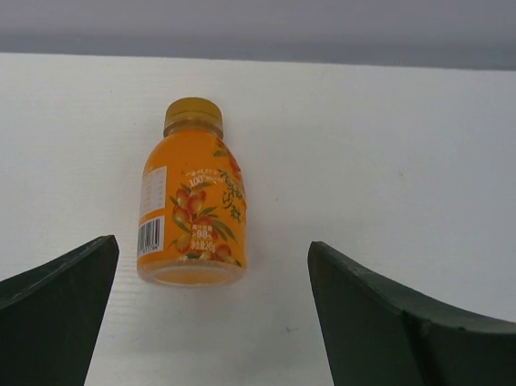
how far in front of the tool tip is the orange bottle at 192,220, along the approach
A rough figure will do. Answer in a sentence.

To be level with the orange bottle at 192,220, the gripper must still advance 3 centimeters.

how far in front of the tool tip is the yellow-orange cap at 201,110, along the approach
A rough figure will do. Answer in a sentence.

To be level with the yellow-orange cap at 201,110, the gripper must still advance 11 centimeters.

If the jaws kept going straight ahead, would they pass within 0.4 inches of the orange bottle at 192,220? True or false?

false

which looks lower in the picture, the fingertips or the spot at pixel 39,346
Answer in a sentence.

The spot at pixel 39,346 is lower in the picture.

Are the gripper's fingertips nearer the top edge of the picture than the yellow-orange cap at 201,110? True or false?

False.

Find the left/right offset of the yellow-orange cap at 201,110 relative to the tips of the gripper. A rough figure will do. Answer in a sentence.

The off-center distance of the yellow-orange cap at 201,110 from the gripper centerline is 1 centimeter to the left.

